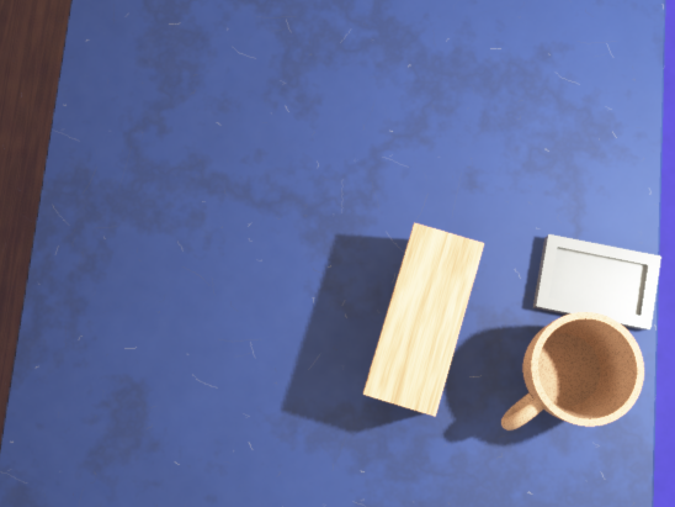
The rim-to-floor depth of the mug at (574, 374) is 79 millimeters.
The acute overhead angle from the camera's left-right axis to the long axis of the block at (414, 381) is 73 deg.
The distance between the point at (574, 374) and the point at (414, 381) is 149 millimeters.
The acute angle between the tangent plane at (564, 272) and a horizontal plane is 0 deg.
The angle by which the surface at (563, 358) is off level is 0 deg.
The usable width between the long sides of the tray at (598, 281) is 42 millimeters.
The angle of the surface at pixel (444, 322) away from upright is 90 deg.
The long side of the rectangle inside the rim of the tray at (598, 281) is 75 millimeters.
